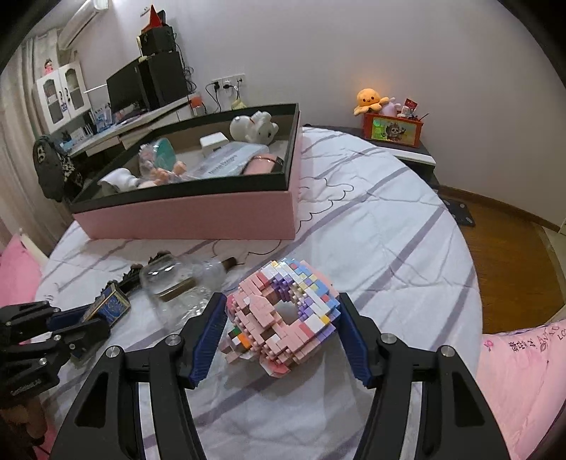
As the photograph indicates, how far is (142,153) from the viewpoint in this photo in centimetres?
28.7

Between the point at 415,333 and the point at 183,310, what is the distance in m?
0.155

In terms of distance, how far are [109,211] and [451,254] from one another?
324mm

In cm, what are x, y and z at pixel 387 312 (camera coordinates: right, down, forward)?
(6.8, 4.3, 12.0)

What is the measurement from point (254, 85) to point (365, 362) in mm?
1488

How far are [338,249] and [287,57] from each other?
134.1 centimetres

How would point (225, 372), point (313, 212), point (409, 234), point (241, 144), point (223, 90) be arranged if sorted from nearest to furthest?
point (225, 372), point (409, 234), point (313, 212), point (241, 144), point (223, 90)

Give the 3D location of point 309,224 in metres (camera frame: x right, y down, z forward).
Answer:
(0.026, -0.016, 0.181)

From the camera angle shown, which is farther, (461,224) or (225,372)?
(461,224)

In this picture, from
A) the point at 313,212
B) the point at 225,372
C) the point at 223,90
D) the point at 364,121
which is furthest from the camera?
the point at 223,90

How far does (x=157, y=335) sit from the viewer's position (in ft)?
0.412

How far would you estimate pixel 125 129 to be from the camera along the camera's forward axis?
923 millimetres

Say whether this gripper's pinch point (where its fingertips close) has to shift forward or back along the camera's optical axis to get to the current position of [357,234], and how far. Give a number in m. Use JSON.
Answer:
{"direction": "forward", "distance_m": 0.037}

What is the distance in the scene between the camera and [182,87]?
1.075 meters

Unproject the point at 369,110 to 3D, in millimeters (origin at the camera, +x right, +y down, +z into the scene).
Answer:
(474, -691, 916)

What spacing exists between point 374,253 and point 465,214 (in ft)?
5.098

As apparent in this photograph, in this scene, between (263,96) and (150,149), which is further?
(263,96)

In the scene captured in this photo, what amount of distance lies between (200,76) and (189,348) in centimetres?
164.4

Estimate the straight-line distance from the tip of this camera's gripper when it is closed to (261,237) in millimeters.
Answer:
63

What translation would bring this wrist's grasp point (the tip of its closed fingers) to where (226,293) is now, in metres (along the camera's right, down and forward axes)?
(-0.038, -0.002, 0.017)

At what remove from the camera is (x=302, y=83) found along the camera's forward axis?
1.049 meters

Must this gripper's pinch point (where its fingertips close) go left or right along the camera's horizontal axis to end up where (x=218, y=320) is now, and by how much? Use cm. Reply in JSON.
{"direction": "left", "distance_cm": 3.0}

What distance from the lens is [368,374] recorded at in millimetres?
61

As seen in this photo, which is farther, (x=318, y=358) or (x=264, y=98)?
(x=264, y=98)

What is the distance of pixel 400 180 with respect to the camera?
213mm

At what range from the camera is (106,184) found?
0.209m

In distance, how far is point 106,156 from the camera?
1.402 meters
